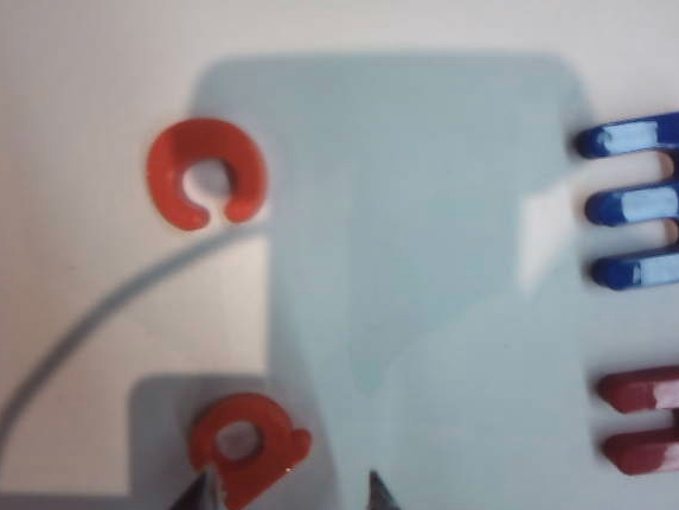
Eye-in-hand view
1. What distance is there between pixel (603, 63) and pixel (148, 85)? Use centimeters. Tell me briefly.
The Euclidean distance from pixel (603, 63) to pixel (148, 85) measures 9.2 centimeters.
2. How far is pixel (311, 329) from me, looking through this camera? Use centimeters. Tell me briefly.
Pixel (311, 329) appears at a camera distance of 11.7 centimeters.
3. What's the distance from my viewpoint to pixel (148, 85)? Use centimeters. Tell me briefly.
The z-distance from the camera to pixel (148, 85) is 11.2 centimeters.
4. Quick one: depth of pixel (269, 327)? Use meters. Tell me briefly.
Pixel (269, 327) has a depth from the camera of 0.117 meters.
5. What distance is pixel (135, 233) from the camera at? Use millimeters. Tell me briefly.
The estimated depth of pixel (135, 233) from the camera is 116 millimeters.
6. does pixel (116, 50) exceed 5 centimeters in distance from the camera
yep
